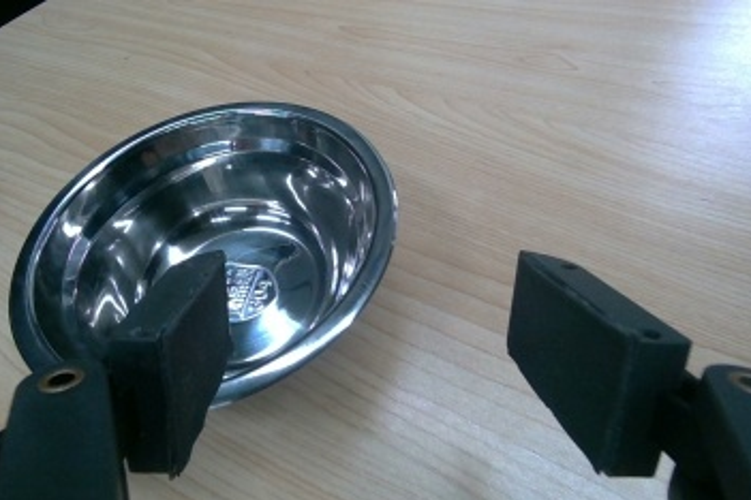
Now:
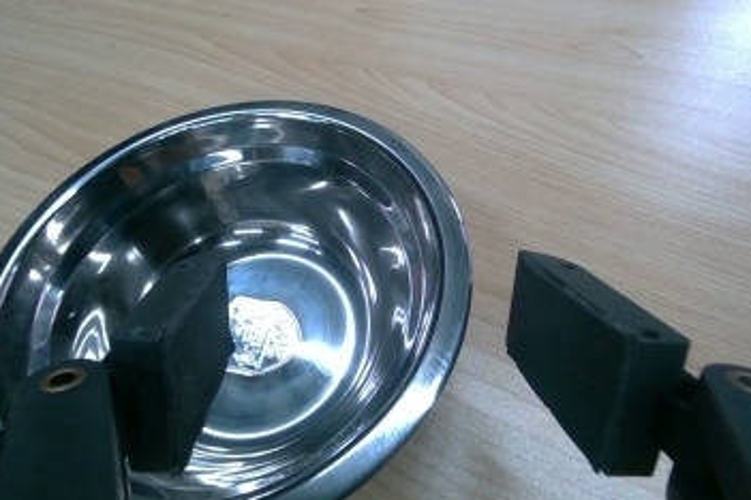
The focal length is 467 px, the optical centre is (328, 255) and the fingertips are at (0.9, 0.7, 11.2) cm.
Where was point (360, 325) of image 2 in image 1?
[321, 283]
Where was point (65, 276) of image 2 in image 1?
[85, 244]
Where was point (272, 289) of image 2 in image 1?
[254, 255]
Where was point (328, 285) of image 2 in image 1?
[300, 251]
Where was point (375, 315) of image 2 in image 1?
[334, 274]
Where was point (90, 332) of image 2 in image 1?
[107, 297]
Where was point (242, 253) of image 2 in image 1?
[231, 227]
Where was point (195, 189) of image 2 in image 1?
[192, 174]
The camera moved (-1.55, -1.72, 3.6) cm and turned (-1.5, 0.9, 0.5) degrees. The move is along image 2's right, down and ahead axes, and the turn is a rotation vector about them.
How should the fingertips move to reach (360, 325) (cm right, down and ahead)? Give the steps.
Match in image 1: (321, 283)
Lens distortion: small
Without the rotation = (321, 283) rotated by (1.5, -0.9, -0.5) degrees = (314, 271)
Parallax in y = 271 - 325 = -54 px
Pixels from centre = 271 - 255 = 16 px
Depth = (focal length × move down - pixels from centre × move ahead) / parallax = (467 × (-1.72) - 16 × 3.6) / (-54) = (-803.24 - 57.6) / (-54) = -860.84 / (-54) = 15.9 cm
Right of the camera = (x - centre x) × depth / focal length = (360 - 328) × 15.9 / 467 = 1.1 cm
Down from the camera = (y - centre y) × depth / focal length = (325 - 255) × 15.9 / 467 = 2.4 cm
Offset = (right, down, depth) - fingertips = (1.1, 2.4, 15.9) - (0.9, 0.7, 11.2) = (0.2, 1.7, 4.7) cm
Would closing now pinch that exact spot? no
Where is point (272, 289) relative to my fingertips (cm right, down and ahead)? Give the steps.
Match in image 1: (254, 255)
Lens distortion: small
Without the rotation = (254, 255) rotated by (1.5, -0.9, -0.5) degrees = (246, 243)
Parallax in y = 243 - 289 = -46 px
Pixels from centre = 243 - 255 = -12 px
Depth = (focal length × move down - pixels from centre × move ahead) / parallax = (467 × (-1.72) - (-12) × 3.6) / (-46) = (-803.24 - (-43.2)) / (-46) = -760.04 / (-46) = 16.5 cm
Right of the camera = (x - centre x) × depth / focal length = (272 - 328) × 16.5 / 467 = -2.0 cm
Down from the camera = (y - centre y) × depth / focal length = (289 - 255) × 16.5 / 467 = 1.2 cm
Offset = (right, down, depth) - fingertips = (-2.0, 1.2, 16.5) - (0.9, 0.7, 11.2) = (-2.9, 0.5, 5.3) cm
Would closing now pinch that exact spot? no
